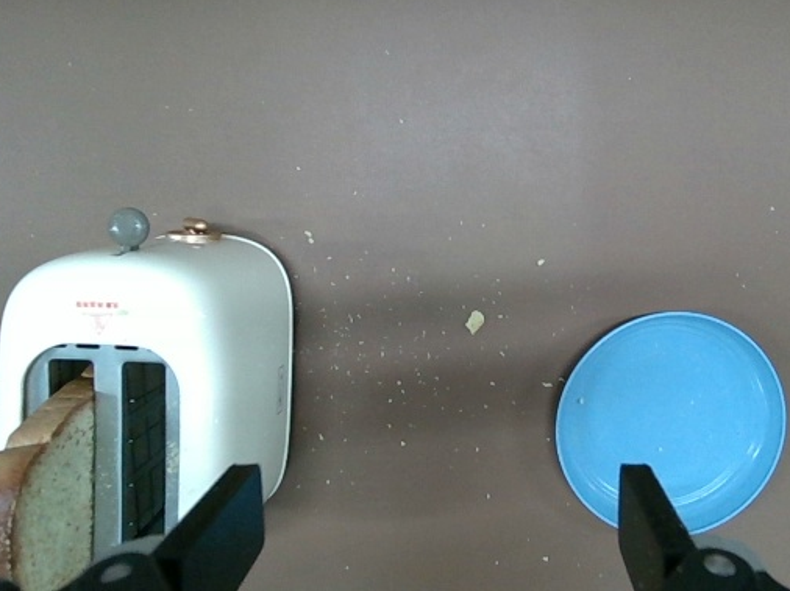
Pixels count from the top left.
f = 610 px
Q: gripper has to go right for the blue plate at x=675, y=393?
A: yes
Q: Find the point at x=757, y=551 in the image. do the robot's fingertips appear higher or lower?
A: In the image, the robot's fingertips appear higher than the point at x=757, y=551.
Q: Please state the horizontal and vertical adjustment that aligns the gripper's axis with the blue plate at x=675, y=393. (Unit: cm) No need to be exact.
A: Move 18 cm to the right and 10 cm down.
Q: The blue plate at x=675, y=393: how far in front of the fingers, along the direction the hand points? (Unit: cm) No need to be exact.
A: The blue plate at x=675, y=393: 35 cm.
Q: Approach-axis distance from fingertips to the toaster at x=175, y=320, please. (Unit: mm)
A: Looks like 184 mm.
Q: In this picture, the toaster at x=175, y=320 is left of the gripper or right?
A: I'd say left.
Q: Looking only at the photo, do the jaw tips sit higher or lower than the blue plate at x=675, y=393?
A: The jaw tips are lower in the photo.
